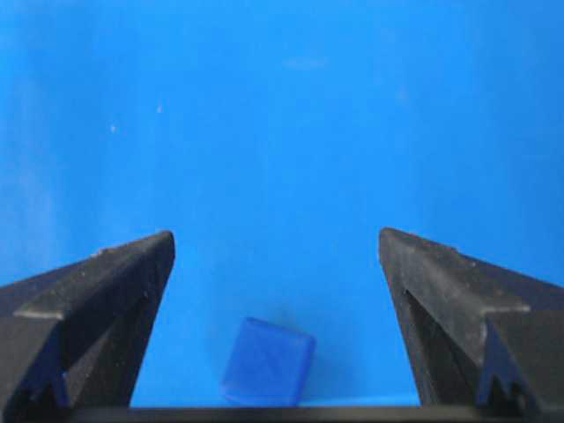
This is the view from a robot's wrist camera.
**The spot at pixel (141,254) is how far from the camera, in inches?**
5.3 in

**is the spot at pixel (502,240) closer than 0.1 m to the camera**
no

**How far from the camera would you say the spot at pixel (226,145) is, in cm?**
37.8 cm

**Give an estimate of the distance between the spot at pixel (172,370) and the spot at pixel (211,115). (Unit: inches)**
6.6 in

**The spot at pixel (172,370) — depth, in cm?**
32.8 cm

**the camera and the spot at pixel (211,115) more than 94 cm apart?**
no

